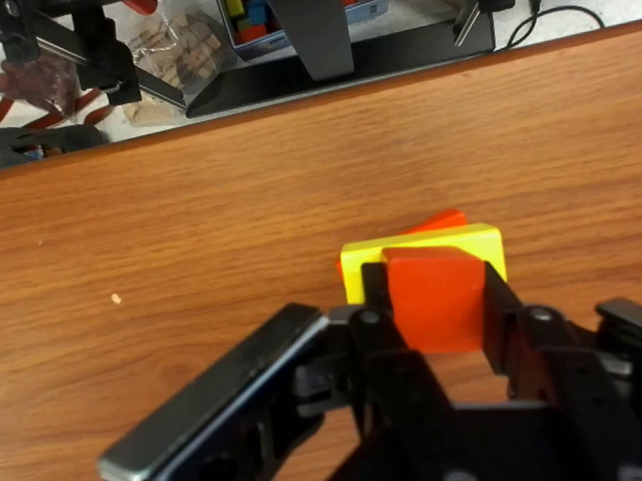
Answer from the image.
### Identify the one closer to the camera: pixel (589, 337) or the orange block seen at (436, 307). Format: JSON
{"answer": "pixel (589, 337)"}

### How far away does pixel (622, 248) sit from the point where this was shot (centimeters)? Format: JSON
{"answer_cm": 23.0}

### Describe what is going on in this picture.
A black robotic gripper is holding a block above a wooden tabletop, with other colorful pieces just beneath it. Beyond the table's edge there is black metal framing, a bin of colorful blocks, a clear plastic bag and a dark cable.

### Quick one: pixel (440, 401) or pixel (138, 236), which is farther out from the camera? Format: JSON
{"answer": "pixel (138, 236)"}

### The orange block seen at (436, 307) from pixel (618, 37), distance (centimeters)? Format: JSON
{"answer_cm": 17.0}

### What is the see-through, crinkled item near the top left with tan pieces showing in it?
It looks like a clear plastic bag holding tan, wooden-looking pieces.

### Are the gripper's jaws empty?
No, they're holding a block.

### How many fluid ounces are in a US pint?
16 fluid ounces

